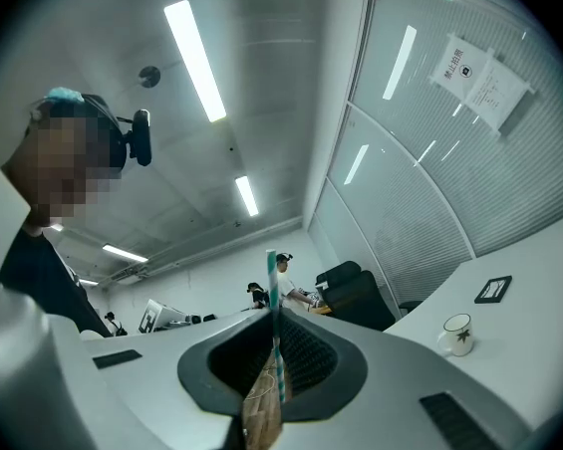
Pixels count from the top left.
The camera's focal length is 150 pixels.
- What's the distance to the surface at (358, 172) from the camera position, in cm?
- 152.7 cm.
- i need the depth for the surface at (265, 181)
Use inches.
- 139.8 in.
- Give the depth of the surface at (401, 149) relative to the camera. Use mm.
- 930 mm.
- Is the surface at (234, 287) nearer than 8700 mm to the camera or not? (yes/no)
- Yes.
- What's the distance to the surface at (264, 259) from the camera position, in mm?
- 4014 mm.
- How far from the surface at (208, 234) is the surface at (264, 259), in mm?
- 1642 mm.
